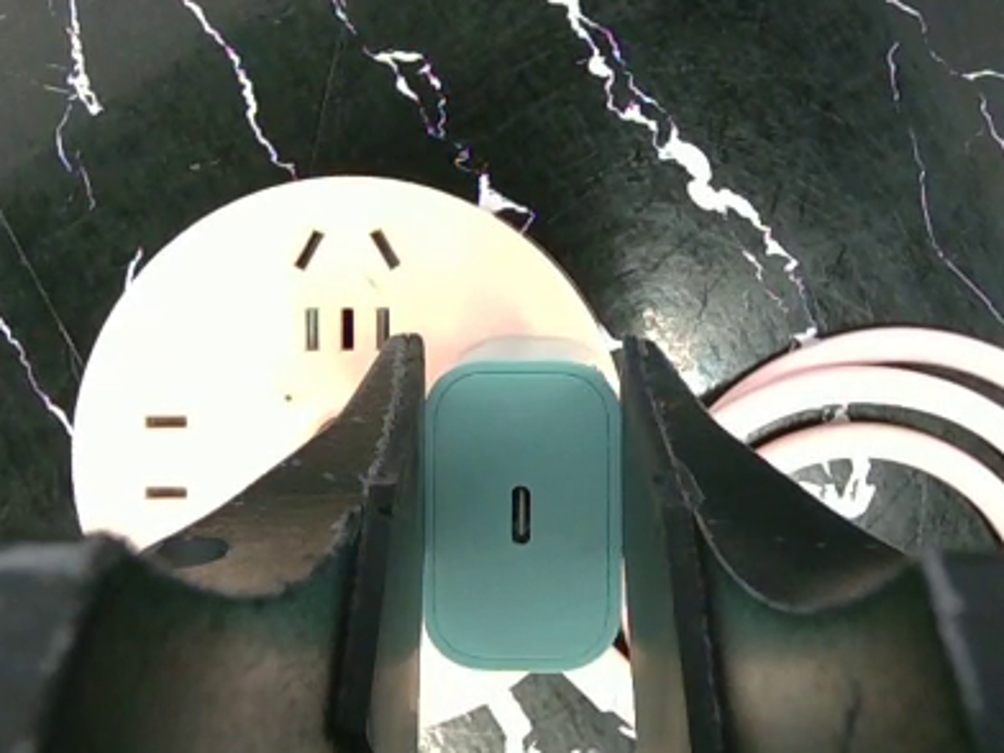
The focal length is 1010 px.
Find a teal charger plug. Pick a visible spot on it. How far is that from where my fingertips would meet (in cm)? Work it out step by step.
Where the fingertips would meet: pixel (530, 370), depth ≈ 14.9 cm
Teal charger plug: pixel (523, 434), depth ≈ 13.1 cm
Ahead = object depth − fingertip depth = 13.1 − 14.9 = -1.8 cm
Right of the fingertips ≈ -0.1 cm
Down from the fingertips ≈ 0.6 cm
Straight-line distance = √(ahead² + right² + down²) = √((-1.8)² + (-0.1)² + 0.6²) = 1.9 cm
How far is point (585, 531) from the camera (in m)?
0.13
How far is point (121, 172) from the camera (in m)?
0.21
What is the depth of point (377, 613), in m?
0.08
